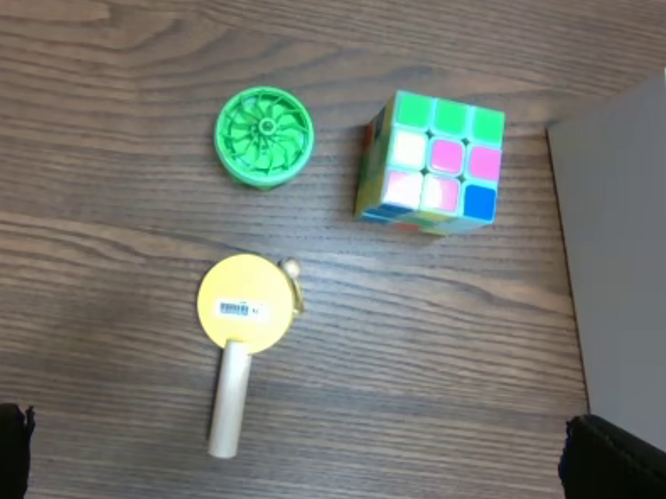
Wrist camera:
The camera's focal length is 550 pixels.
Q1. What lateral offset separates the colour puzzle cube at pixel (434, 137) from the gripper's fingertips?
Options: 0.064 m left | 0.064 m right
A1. 0.064 m right

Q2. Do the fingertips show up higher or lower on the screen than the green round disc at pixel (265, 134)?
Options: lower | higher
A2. lower

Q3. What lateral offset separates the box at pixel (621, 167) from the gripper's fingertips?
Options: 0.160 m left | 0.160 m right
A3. 0.160 m right

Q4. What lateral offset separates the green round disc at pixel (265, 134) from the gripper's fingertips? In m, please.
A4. 0.017 m left

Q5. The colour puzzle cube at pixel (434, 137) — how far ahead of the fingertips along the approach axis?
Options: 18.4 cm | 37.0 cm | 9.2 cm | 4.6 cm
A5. 18.4 cm

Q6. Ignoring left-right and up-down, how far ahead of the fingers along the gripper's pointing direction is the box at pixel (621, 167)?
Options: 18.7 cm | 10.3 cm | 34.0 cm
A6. 18.7 cm

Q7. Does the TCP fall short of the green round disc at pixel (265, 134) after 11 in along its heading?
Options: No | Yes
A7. No

